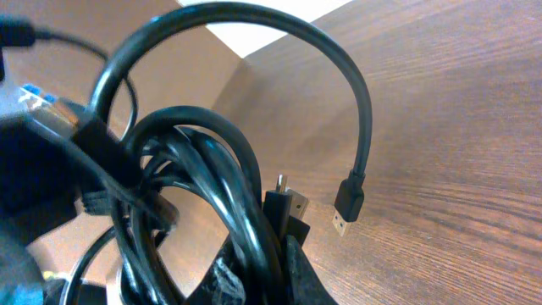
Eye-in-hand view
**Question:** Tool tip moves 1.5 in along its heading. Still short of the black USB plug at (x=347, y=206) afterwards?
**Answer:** yes

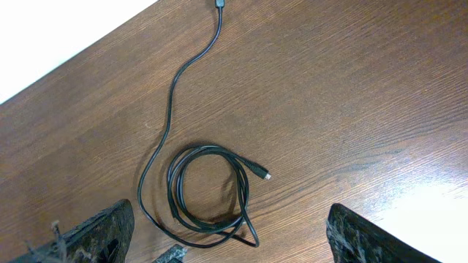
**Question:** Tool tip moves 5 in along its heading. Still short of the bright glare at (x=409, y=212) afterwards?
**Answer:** yes

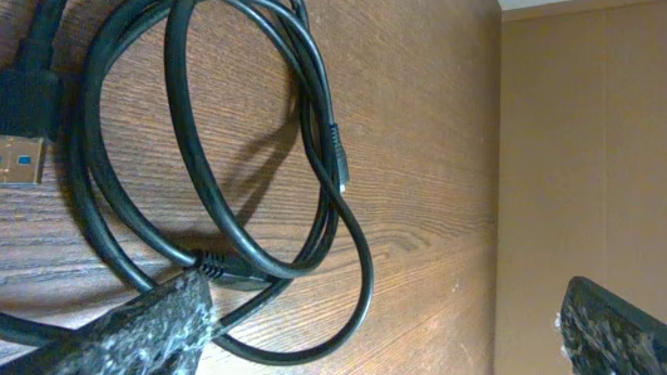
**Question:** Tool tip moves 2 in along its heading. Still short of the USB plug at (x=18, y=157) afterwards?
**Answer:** no

